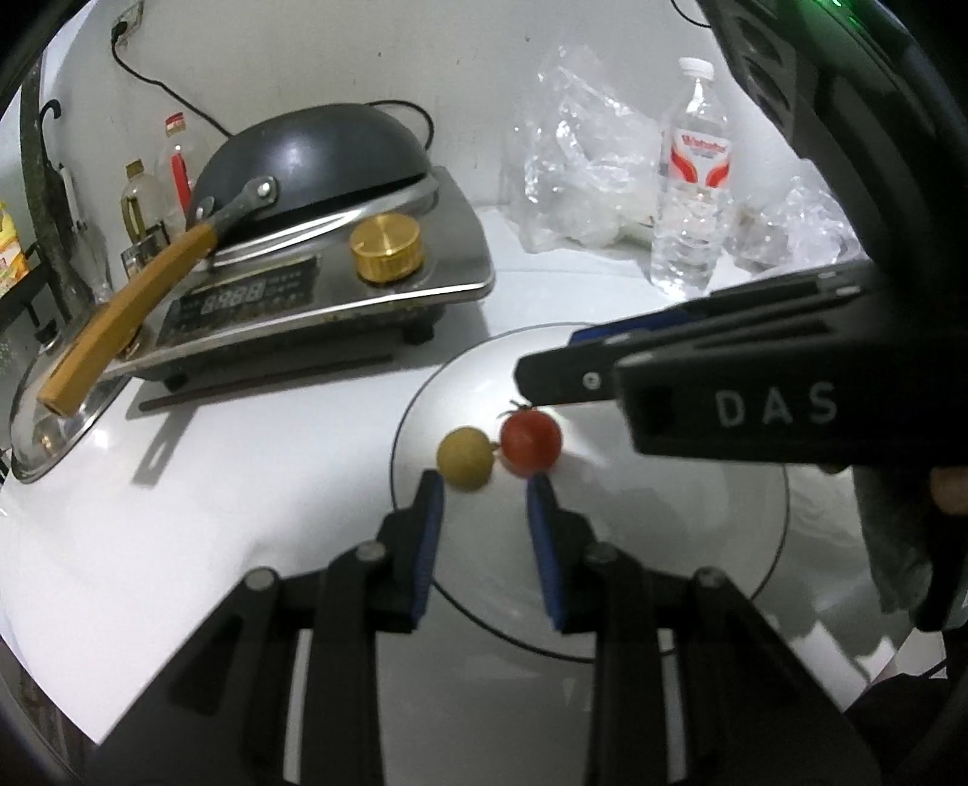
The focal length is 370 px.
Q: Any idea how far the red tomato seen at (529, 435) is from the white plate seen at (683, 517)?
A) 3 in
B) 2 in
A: A
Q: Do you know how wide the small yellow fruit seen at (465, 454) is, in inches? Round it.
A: 1 in
